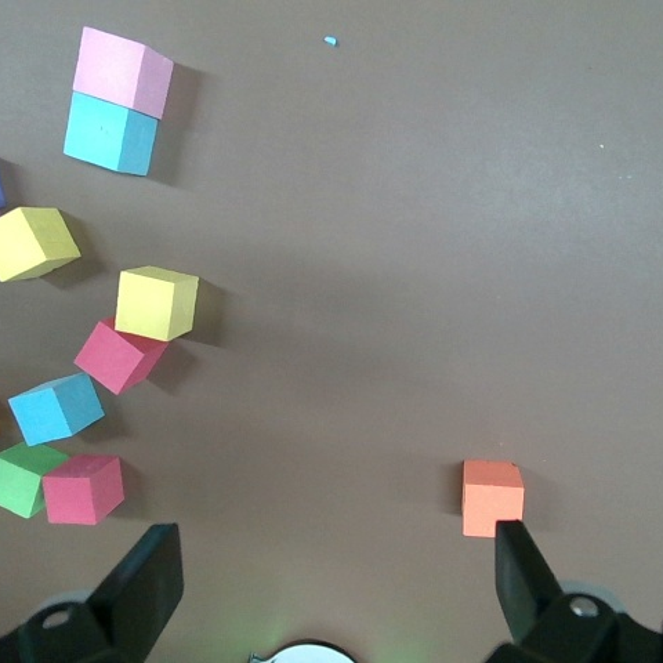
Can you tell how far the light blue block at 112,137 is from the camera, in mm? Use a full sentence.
Relative to the camera, the light blue block at 112,137 sits at a depth of 517 mm.
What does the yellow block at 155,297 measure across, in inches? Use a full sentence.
From the image, the width of the yellow block at 155,297 is estimated at 3.0 in.
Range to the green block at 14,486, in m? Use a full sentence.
From where the picture was taken, the green block at 14,486 is about 0.611 m away.
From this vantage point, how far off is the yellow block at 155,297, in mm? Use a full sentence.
Seen from the camera, the yellow block at 155,297 lies at a depth of 546 mm.
